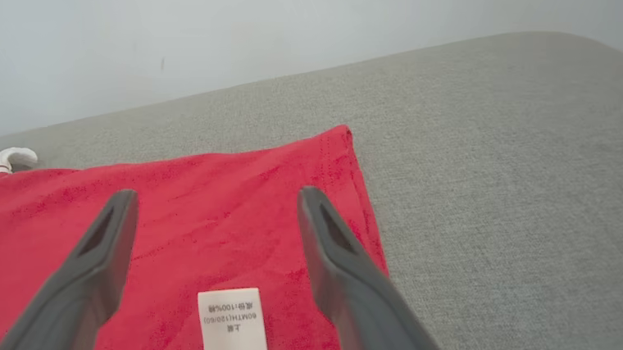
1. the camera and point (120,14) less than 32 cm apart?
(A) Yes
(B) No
B
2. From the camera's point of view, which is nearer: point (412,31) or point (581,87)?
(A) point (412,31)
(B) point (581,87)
B
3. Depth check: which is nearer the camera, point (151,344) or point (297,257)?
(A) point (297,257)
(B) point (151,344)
B
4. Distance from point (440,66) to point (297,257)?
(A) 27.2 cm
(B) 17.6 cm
A
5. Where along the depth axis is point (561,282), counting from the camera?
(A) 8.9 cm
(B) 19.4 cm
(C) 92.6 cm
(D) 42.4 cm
B
